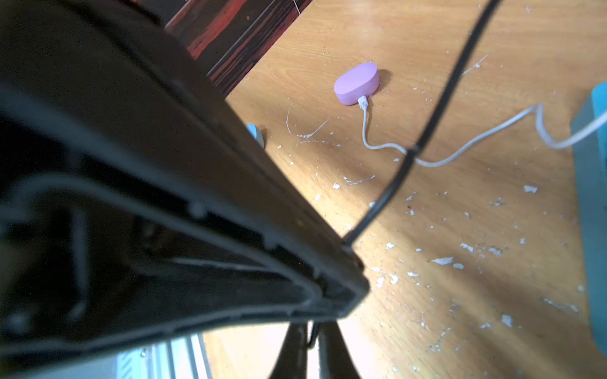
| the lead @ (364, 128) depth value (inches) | 10 |
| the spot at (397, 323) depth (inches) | 6 |
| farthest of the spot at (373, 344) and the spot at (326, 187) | spot at (326, 187) |
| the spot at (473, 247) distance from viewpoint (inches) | 6 |
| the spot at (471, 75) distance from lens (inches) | 9 |
